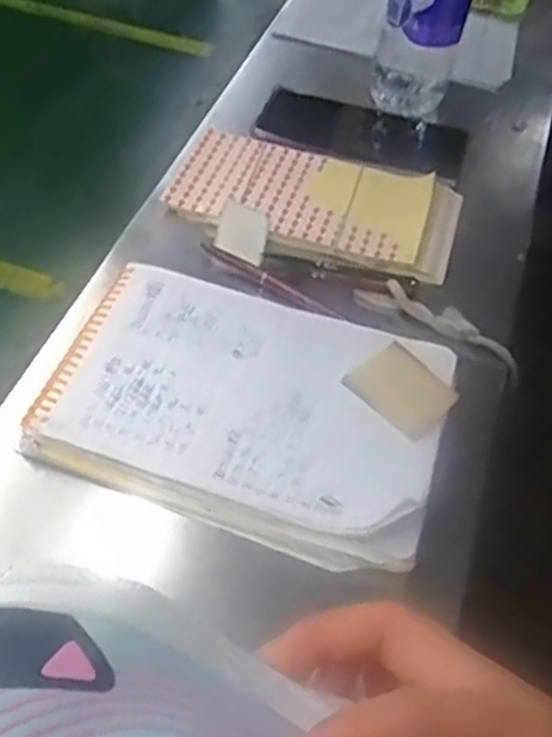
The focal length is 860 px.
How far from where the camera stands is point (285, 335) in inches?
20.18

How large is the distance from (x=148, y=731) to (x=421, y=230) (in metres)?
0.448

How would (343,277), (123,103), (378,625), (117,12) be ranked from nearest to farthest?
(378,625), (343,277), (123,103), (117,12)

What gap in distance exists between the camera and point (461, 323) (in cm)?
53.8

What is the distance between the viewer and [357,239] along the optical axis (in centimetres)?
57.8

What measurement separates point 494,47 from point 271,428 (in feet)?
1.637

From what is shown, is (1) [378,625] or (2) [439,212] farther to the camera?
(2) [439,212]

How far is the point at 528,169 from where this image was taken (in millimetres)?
685

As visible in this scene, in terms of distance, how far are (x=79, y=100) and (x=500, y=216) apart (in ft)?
1.289

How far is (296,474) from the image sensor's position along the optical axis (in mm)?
449

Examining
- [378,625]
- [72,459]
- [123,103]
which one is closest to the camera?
[378,625]

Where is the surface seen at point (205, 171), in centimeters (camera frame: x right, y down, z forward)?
(-5.1, -14.2, 61.5)

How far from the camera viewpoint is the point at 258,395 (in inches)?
18.90

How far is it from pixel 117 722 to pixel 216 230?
39.5cm

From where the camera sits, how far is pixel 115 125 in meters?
0.790

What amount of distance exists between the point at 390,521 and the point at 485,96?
0.454 meters

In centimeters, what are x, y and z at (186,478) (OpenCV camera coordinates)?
(-4.6, 5.6, 43.8)

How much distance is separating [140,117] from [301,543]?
48.3 cm

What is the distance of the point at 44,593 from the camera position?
24.0cm

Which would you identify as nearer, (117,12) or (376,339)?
(376,339)

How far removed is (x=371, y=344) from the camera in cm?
51.2

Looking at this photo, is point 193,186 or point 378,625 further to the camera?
point 193,186

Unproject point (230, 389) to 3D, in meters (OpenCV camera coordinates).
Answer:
(-0.026, 0.012, 0.481)
